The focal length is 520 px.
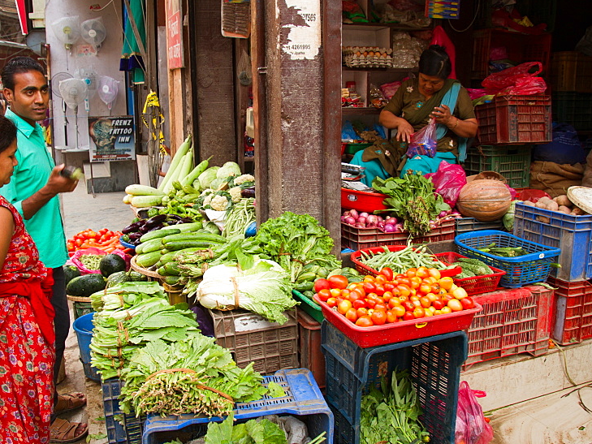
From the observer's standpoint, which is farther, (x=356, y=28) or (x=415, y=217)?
(x=356, y=28)

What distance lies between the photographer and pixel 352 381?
2766mm

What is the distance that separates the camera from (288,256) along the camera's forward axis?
3429 millimetres

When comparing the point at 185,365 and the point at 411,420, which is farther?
the point at 411,420

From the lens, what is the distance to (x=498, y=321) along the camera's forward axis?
12.2ft

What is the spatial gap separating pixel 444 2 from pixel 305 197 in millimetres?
4123

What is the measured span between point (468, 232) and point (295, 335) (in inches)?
83.2

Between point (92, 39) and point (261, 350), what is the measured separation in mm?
12173

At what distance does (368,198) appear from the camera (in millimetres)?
4403

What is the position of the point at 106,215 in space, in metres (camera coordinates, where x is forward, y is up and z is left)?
(10.49, 0.13, 3.87)

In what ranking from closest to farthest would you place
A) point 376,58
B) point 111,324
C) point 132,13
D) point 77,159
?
point 111,324, point 376,58, point 132,13, point 77,159

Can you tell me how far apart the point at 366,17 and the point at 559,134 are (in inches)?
115

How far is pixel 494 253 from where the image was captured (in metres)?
4.02

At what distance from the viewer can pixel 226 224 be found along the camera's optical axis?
4588 millimetres

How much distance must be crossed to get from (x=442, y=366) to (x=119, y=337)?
1835 millimetres

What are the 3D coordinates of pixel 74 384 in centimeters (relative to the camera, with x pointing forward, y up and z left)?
(448, -141, 193)

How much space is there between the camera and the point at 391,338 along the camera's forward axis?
2.63m

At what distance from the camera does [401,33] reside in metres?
6.91

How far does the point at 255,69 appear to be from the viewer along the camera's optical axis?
3.79 meters

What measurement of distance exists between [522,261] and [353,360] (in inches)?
68.6

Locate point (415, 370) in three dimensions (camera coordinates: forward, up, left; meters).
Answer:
(3.30, -0.93, -0.74)

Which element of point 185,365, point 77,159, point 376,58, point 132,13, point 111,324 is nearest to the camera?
point 185,365

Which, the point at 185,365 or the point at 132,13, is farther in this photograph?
the point at 132,13
